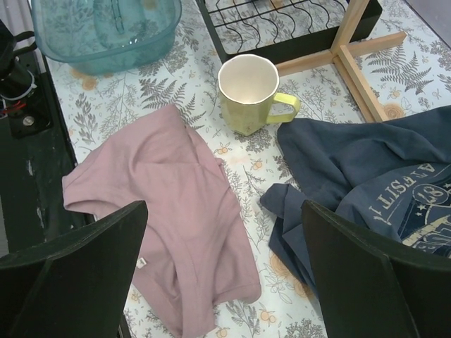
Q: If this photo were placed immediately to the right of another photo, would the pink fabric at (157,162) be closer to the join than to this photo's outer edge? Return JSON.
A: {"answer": "yes"}
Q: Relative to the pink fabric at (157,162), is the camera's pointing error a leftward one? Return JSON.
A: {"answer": "no"}
